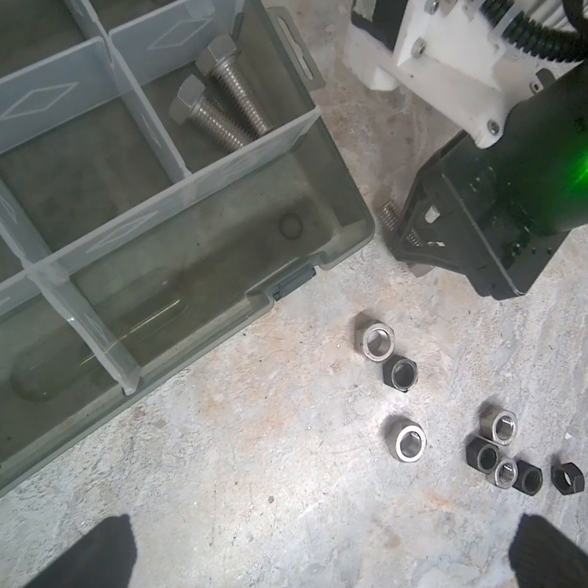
Would moving the grey-green organizer case at (17, 243) left or right bring it to the horizontal centre of the image?
Answer: Right
On the screen, to get to the silver screw at (216, 60), which vertical direction does the grey-green organizer case at (17, 243) need to take?
Answer: Up
Tell me whether the silver screw at (216, 60) is left or right of the grey-green organizer case at (17, 243) in the image.
Answer: Right
